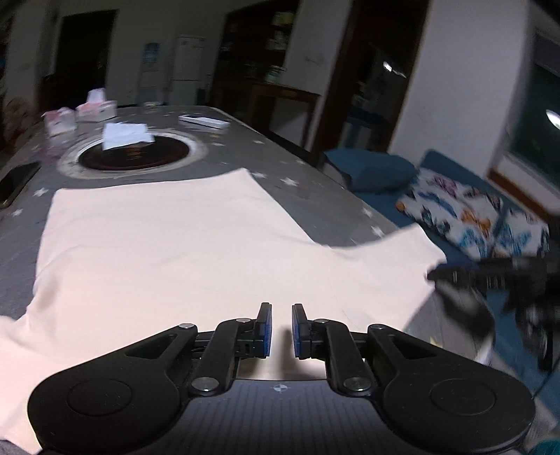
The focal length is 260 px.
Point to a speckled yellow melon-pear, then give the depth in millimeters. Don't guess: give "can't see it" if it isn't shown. can't see it
Where in the image do you see the pale cream shirt, and how far from the camera (in millimeters)? Don't guess: give "can't see it" if it isn't shown. (x=158, y=245), 220 millimetres
I want to know how far the spot at pixel (x=406, y=40) is from the camera. Use millimeters. 2221
Please determine how far apart the round dark inset located at (x=135, y=154) and the spot at pixel (x=150, y=85) are. Use millimeters. Don't guess: give "can't see it" if it isn't shown. 4452
